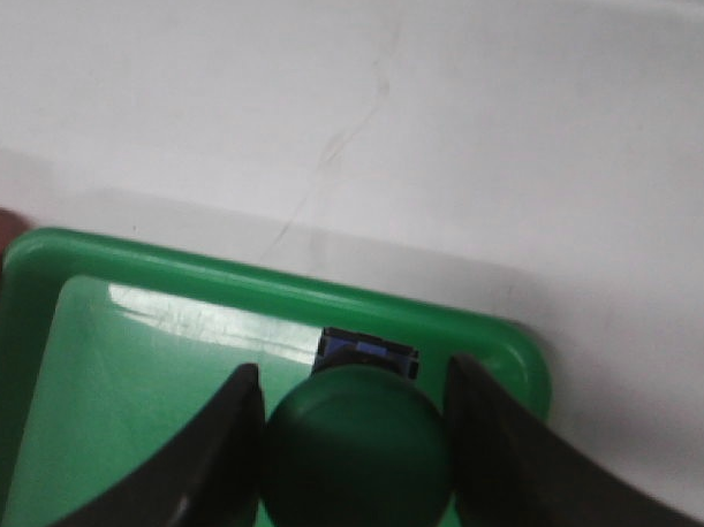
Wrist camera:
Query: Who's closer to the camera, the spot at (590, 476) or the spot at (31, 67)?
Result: The spot at (590, 476)
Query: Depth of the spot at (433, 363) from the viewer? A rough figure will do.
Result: Around 26cm
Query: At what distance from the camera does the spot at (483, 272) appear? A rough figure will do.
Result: Around 27cm
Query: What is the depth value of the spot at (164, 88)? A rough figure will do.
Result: Around 29cm
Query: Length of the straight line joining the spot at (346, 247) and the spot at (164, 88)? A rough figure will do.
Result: Around 12cm
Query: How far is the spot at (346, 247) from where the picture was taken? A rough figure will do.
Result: Around 27cm
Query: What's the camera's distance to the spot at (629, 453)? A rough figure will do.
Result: Around 26cm
